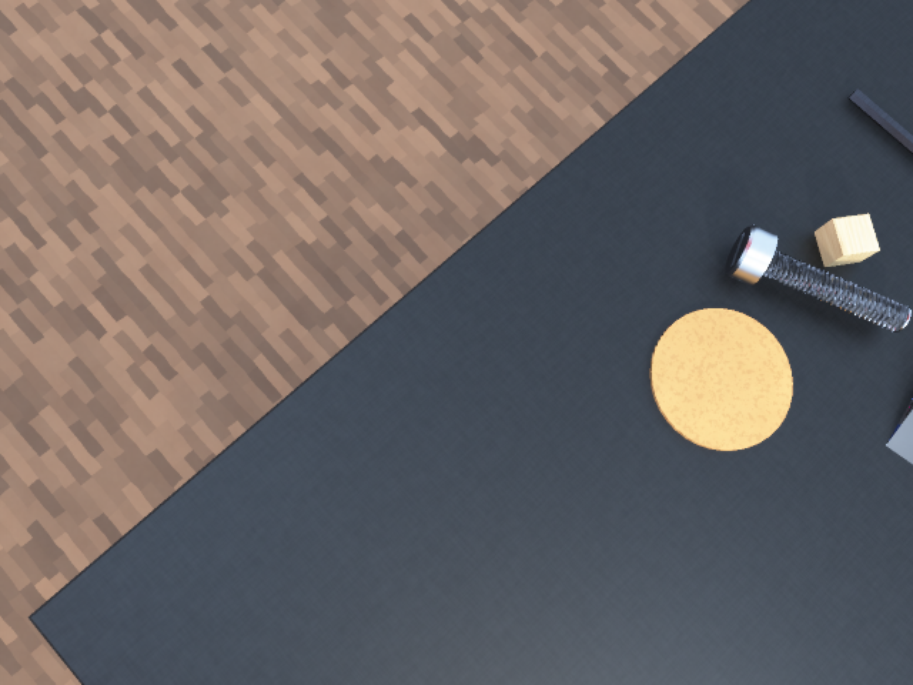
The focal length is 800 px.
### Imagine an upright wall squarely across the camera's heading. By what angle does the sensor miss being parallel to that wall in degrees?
75 deg.

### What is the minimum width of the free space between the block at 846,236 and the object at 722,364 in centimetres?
6.7 centimetres.

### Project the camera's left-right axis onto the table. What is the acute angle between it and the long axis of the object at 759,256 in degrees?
23 deg.

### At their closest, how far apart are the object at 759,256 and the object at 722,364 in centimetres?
2.0 centimetres.

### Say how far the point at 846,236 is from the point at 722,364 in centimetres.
12.3 centimetres.

